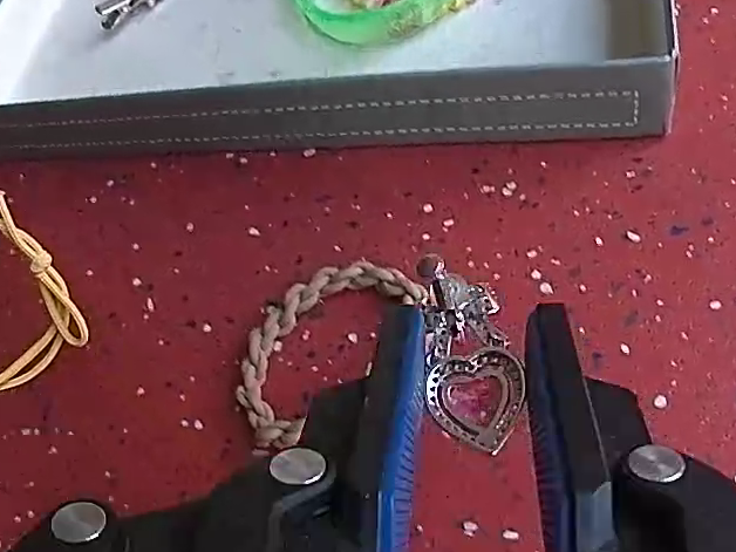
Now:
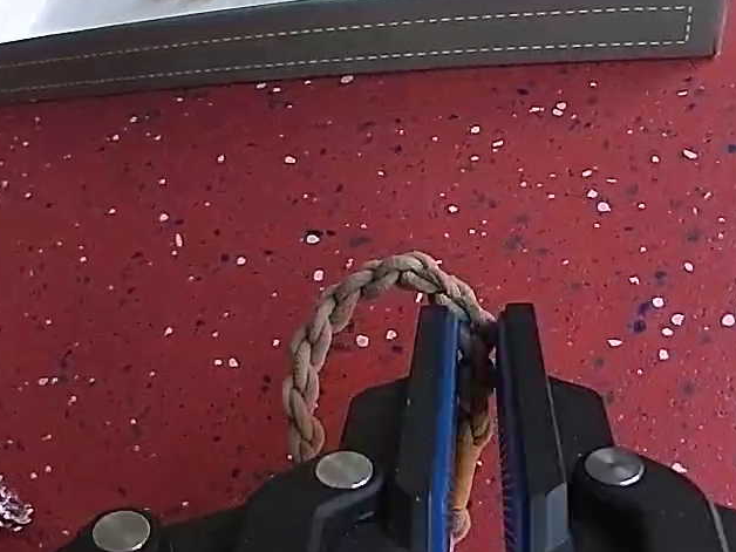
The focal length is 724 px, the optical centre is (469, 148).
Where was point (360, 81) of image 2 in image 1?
[321, 155]
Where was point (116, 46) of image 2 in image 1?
[92, 115]
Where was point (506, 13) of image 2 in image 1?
[457, 97]
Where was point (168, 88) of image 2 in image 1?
[143, 153]
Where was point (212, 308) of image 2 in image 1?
[180, 372]
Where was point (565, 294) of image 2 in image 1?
hidden
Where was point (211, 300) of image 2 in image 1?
[179, 364]
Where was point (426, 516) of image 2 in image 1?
on the gripper
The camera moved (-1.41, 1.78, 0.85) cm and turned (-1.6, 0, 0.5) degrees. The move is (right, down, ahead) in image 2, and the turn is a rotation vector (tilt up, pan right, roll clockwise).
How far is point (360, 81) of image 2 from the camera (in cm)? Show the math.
Match in image 1: (321, 155)
Lens distortion: small
With the camera's turn undone = (321, 155) rotated by (1.6, 0, -0.5) degrees = (321, 136)
Disparity in y = 136 − 81 = 55 px
Pixels from centre = 136 − 148 = -12 px
Depth = (focal length × move down − pixels from centre × move ahead) / disparity = (724 × 1.78 − (-12) × 0.85) / 55 = (1288.72 − (-10.2)) / 55 = 1298.92 / 55 = 23.6 cm
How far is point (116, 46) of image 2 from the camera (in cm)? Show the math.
Match in image 1: (92, 115)
Lens distortion: too large to triangulate
Depth by eye ≈ 22.3 cm
